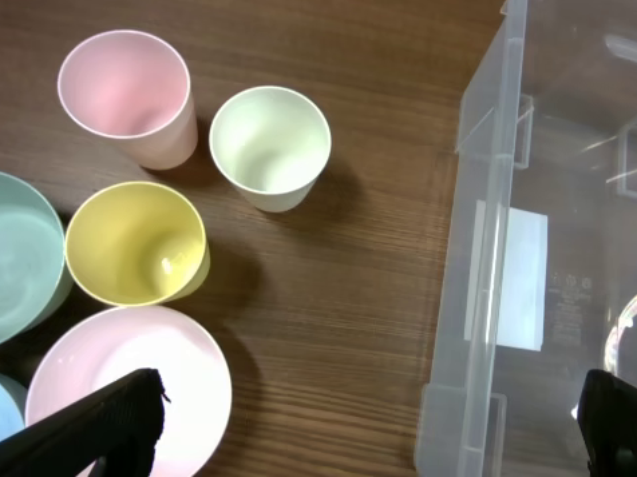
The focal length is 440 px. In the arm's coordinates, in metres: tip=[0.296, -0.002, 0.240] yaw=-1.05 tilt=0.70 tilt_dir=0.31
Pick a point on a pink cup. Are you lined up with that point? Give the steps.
Pink cup: pixel (125, 84)
Where the gripper would land, going straight down: (314, 353)
Error right in the image ≈ -0.148 m
Error up in the image ≈ 0.193 m
Image right, in the arm's axes = (cos(yaw), sin(yaw)) = (cos(-1.05), sin(-1.05)) = (0.498, -0.867)
Image up, in the arm's axes = (-sin(yaw), cos(yaw)) = (0.867, 0.498)
Move = error right × image right + error up × image up = -0.148 × (0.498, -0.867) + 0.193 × (0.867, 0.498) = (0.094, 0.224) m
Target = tip + move = (0.296, -0.002) + (0.094, 0.224) = (0.390, 0.222) m
Distance to move = √(0.094² + 0.224²) = 0.243 m
Lined up (within 0.02 m)? 0.243 ≥ 0.02, so no
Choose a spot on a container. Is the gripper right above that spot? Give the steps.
Container: pixel (624, 215)
Where the gripper would land, going straight down: (314, 353)
Error right in the image ≈ 0.291 m
Error up in the image ≈ 0.128 m
Image right, in the arm's axes = (cos(yaw), sin(yaw)) = (cos(-1.05), sin(-1.05)) = (0.498, -0.867)
Image up, in the arm's axes = (-sin(yaw), cos(yaw)) = (0.867, 0.498)
Move = error right × image right + error up × image up = 0.291 × (0.498, -0.867) + 0.128 × (0.867, 0.498) = (0.256, -0.189) m
Target = tip + move = (0.296, -0.002) + (0.256, -0.189) = (0.552, -0.191) m
Distance to move = √(0.256² + (-0.189)²) = 0.318 m
Lined up (within 0.02 m)? 0.318 ≥ 0.02, so no
